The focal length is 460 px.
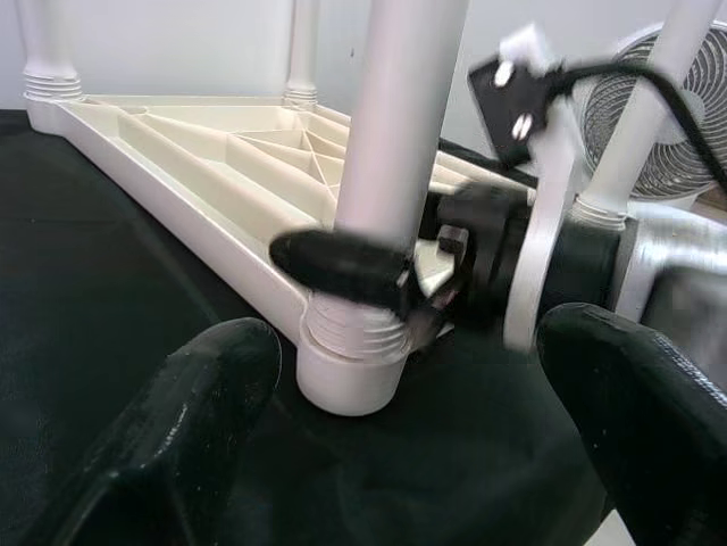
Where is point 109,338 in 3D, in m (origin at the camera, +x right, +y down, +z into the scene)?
(-0.115, 0.029, 0.204)

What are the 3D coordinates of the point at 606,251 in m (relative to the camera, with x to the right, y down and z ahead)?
(0.080, -0.007, 0.154)

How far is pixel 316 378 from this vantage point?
0.191m

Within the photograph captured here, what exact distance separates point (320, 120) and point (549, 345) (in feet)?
1.689

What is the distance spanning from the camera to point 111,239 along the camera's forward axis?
0.905ft

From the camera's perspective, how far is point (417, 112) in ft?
0.509

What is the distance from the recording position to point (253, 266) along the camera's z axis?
0.241 m

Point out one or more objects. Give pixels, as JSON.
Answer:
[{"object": "fan", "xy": [669, 124]}]

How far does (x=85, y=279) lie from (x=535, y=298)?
0.219m

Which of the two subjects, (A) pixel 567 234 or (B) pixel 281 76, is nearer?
(A) pixel 567 234

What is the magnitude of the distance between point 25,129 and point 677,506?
0.506m

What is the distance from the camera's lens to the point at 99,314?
0.710ft

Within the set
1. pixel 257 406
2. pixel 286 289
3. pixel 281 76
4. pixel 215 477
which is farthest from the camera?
pixel 281 76

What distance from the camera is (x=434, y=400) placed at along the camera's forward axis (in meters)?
0.221

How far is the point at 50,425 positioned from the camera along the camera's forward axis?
0.160 metres

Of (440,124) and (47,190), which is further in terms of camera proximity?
(47,190)

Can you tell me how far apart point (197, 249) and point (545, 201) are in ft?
0.680

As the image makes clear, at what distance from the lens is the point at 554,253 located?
0.158 meters
